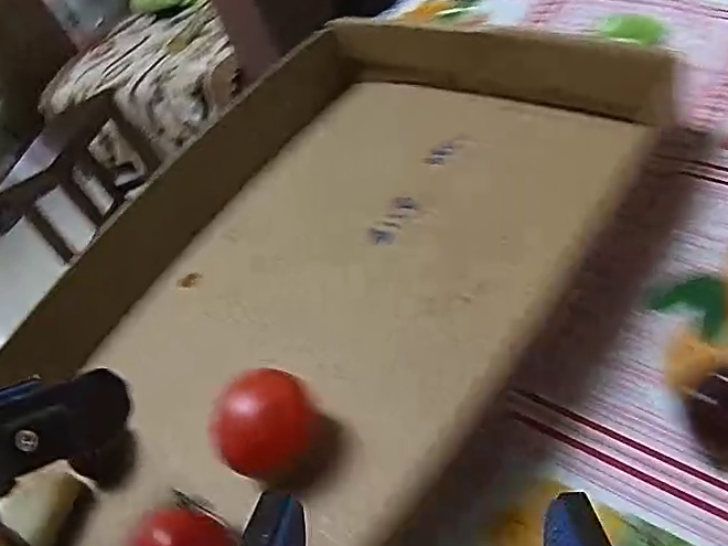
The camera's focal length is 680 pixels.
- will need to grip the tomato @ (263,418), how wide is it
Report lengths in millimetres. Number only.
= 33
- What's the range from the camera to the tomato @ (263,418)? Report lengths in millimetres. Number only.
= 201
